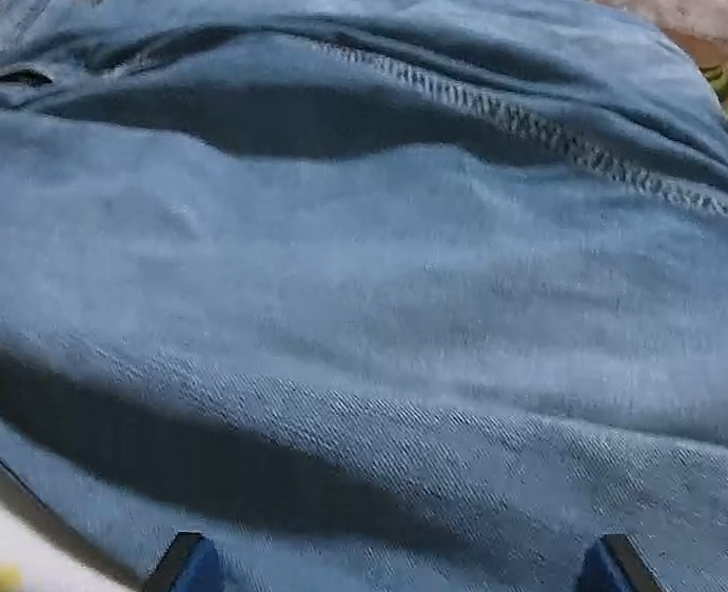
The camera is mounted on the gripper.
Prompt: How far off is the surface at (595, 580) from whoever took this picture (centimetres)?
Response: 8.8 centimetres

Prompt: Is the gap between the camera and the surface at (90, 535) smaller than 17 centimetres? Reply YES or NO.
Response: YES

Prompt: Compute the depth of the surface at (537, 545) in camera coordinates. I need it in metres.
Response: 0.097 metres

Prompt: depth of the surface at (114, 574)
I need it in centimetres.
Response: 10.5 centimetres

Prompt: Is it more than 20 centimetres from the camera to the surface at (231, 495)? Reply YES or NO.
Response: NO

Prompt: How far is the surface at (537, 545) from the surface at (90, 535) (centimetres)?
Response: 7.9 centimetres

